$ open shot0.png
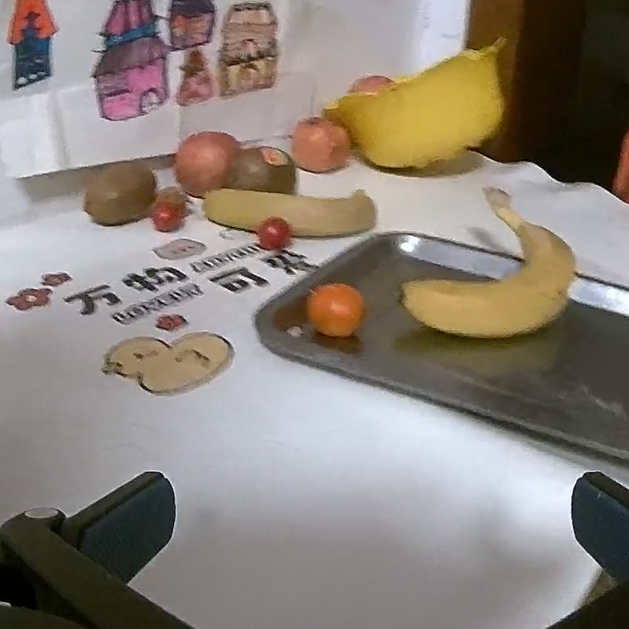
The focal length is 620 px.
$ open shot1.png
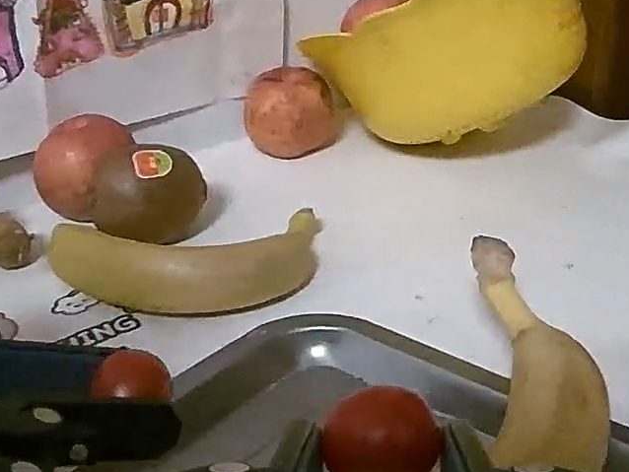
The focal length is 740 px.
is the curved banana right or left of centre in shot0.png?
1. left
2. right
2.
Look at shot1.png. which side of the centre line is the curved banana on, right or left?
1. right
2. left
2.
